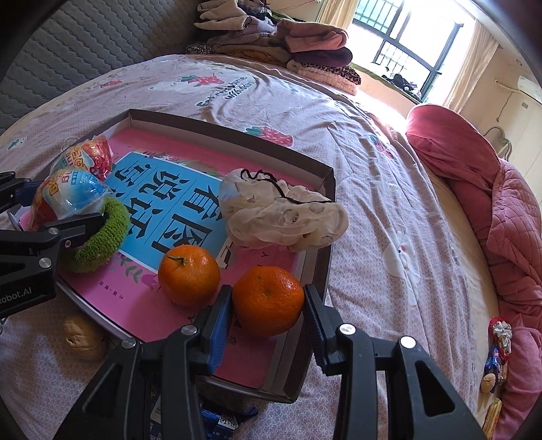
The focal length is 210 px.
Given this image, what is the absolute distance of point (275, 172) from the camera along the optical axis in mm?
228

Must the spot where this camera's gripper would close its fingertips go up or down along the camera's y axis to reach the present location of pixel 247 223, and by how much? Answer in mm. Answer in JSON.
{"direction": "up", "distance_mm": 44}

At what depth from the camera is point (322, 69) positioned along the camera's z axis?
0.746 meters

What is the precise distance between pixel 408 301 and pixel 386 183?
0.209 meters

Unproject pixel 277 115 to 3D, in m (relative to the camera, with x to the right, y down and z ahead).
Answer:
(0.015, -0.222, 0.333)

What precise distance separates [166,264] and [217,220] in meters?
0.070

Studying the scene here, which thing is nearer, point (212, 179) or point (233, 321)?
point (233, 321)

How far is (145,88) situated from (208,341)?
498 mm

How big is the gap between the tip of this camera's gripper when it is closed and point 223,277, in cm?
3.6

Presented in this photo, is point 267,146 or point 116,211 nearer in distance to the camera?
point 116,211

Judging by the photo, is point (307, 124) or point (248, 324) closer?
point (248, 324)

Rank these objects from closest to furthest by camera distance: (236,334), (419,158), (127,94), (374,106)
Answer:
1. (236,334)
2. (127,94)
3. (419,158)
4. (374,106)

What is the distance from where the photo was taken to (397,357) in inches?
2.24

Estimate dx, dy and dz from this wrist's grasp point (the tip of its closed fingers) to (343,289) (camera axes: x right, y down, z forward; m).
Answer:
(0.062, 0.008, 0.035)

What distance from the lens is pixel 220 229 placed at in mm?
166

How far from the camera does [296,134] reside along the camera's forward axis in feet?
1.007

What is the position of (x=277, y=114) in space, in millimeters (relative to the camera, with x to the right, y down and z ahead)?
(17, -225, 335)

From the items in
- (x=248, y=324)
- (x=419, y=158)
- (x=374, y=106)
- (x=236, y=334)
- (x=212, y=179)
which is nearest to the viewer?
(x=248, y=324)

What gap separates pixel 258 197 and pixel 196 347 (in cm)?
9.9

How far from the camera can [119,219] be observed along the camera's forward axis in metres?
0.121

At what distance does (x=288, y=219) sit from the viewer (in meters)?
0.109

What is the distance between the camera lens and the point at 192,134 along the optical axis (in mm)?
224

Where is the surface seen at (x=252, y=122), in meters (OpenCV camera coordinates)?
(-0.026, -0.184, 0.299)

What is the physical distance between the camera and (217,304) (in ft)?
0.298

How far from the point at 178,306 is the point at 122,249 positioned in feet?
0.214

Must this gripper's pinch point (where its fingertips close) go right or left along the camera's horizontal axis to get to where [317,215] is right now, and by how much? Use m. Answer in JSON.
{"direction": "right", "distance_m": 0.026}

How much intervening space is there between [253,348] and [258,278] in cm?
5.1
